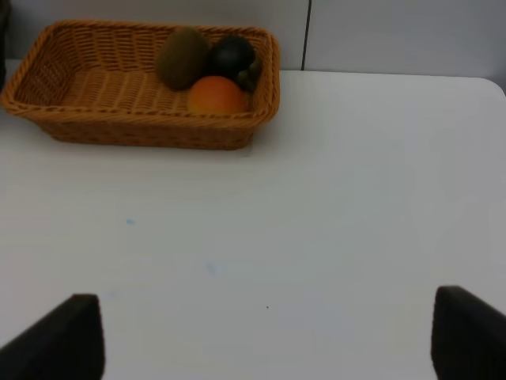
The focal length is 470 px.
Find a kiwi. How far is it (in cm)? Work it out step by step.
Position in the image: (179, 62)
Opposite edges: (168, 86), (196, 29)
Span in the image = sqrt((196 - 168)**2 + (86 - 29)**2) = 64 px
Physical span ~ 8.1 cm
Depth = focal length * physical span / span in the image = 470 * 8.1 / 64 = 59.5 cm
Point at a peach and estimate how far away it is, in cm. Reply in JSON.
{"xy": [215, 94], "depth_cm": 56.4}
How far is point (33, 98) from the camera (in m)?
0.570
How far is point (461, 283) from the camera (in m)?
0.452
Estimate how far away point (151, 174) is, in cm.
55.0
